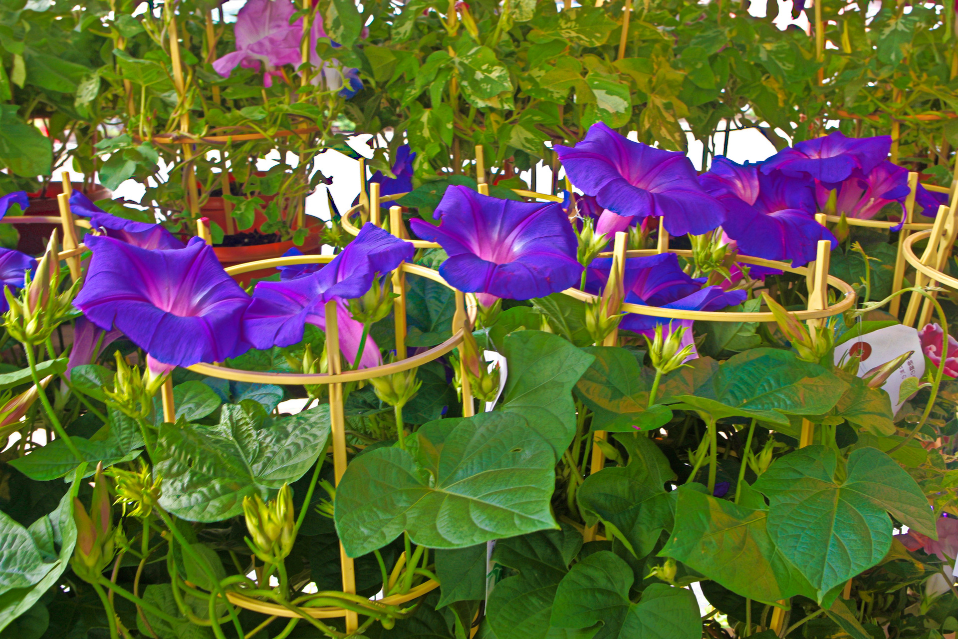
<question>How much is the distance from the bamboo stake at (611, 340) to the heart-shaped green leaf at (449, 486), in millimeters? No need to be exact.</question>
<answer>About 195 mm.</answer>
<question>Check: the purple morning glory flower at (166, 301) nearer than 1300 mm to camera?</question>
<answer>Yes.</answer>
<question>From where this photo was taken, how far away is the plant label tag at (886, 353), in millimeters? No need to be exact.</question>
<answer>About 836 mm.</answer>
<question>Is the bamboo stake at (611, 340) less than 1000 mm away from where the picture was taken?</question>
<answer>Yes.</answer>
